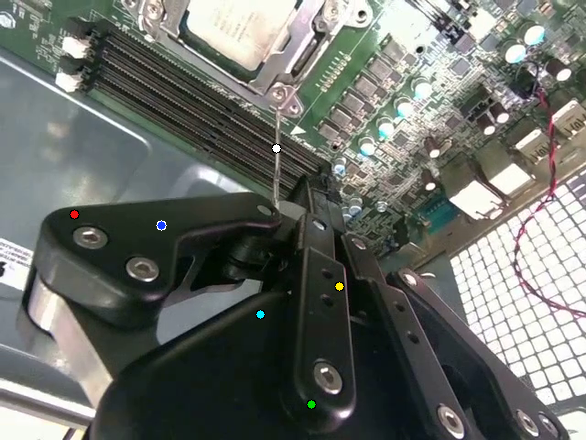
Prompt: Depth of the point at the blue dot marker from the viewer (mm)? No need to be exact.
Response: 82 millimeters

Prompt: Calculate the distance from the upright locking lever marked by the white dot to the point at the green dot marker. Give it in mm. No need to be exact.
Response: 165 millimeters

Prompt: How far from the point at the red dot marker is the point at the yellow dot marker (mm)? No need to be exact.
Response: 60 millimeters

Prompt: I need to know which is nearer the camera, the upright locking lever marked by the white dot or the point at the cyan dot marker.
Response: the point at the cyan dot marker

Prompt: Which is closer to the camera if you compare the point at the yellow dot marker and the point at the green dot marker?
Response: the point at the green dot marker

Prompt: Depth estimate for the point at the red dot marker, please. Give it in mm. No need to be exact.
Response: 72 millimeters

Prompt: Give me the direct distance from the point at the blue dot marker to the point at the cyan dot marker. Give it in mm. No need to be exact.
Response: 30 millimeters

